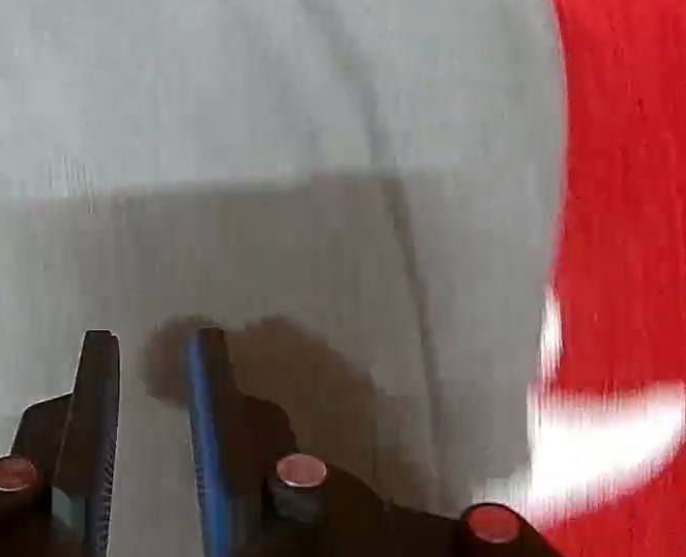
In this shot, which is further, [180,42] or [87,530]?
[180,42]

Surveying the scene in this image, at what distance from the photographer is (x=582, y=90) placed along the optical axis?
0.546ft

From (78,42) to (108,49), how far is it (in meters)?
0.011

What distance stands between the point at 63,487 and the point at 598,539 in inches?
5.80

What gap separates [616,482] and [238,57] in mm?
159

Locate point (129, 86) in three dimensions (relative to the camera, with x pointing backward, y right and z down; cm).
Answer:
(-16.4, -5.9, -5.4)

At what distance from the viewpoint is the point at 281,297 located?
159 mm

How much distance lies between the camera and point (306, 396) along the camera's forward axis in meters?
0.157

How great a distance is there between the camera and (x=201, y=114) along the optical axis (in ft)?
0.535

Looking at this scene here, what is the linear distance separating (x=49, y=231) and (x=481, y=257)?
11.6cm

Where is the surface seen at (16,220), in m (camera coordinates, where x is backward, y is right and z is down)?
(-0.161, -0.091, -0.015)

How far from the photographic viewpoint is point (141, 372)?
0.514 ft

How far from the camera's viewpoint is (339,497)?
83mm

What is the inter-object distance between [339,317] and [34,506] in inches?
3.76

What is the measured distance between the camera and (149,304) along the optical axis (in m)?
0.159

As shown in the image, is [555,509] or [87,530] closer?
[87,530]

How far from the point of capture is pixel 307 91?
6.43 inches

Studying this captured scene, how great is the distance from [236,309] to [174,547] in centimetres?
6.5

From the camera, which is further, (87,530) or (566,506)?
(566,506)

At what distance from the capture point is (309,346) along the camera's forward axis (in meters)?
0.158

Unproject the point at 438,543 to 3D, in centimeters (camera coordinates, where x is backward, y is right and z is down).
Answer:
(-8.3, 1.5, 3.6)
